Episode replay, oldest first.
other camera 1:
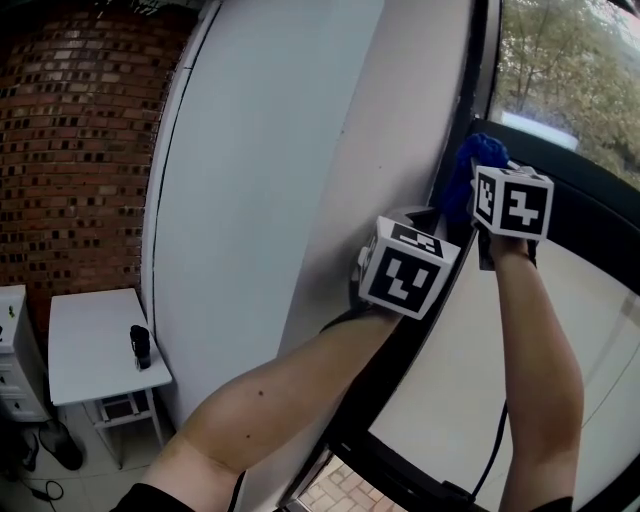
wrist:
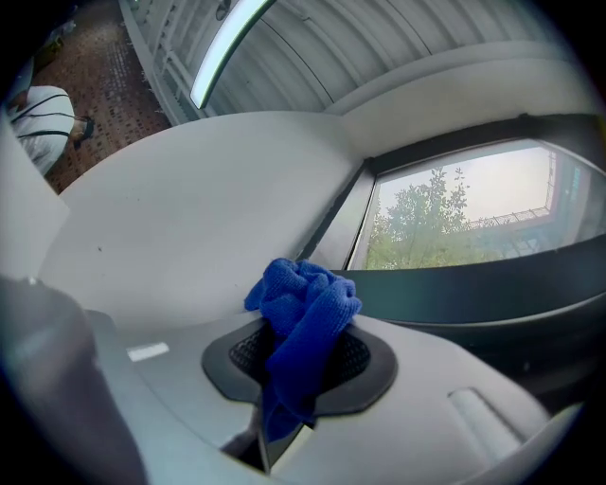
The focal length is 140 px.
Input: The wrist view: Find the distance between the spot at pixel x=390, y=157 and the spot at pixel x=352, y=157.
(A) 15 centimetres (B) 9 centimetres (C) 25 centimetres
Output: C
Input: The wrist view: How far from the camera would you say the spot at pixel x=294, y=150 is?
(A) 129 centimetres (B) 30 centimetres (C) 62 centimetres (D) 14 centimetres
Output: B
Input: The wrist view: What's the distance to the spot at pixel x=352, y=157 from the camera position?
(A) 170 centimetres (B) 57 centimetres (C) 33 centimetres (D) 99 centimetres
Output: B
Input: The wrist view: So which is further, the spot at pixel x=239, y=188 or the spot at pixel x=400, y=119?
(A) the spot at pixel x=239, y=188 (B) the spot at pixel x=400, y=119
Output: B
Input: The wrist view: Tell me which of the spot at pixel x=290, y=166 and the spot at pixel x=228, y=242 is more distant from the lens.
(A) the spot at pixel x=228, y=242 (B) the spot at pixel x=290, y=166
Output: B
